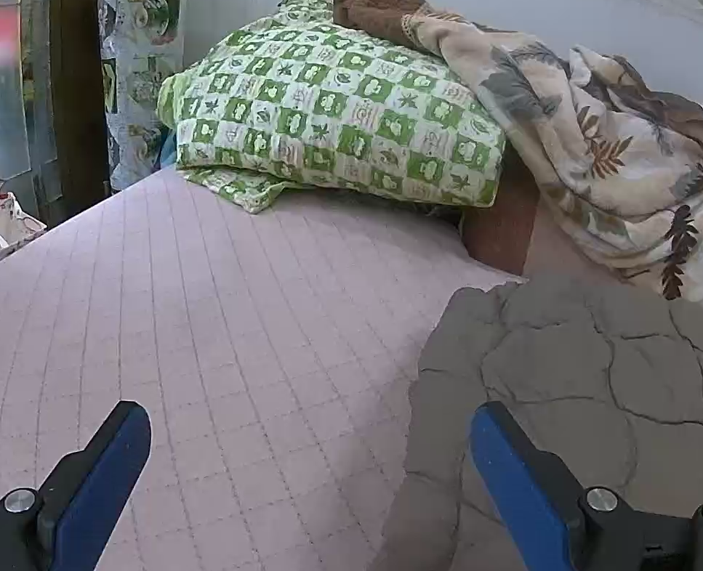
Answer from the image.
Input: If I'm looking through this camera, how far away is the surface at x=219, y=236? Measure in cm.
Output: about 55.4 cm
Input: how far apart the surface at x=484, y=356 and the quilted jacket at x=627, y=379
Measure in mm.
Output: about 108 mm
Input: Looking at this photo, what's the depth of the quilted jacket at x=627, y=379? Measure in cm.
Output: about 25.9 cm
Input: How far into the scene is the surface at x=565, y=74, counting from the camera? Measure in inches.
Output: about 25.0 in
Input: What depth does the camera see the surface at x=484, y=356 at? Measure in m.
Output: about 0.315 m
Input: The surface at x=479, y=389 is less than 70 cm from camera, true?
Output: yep
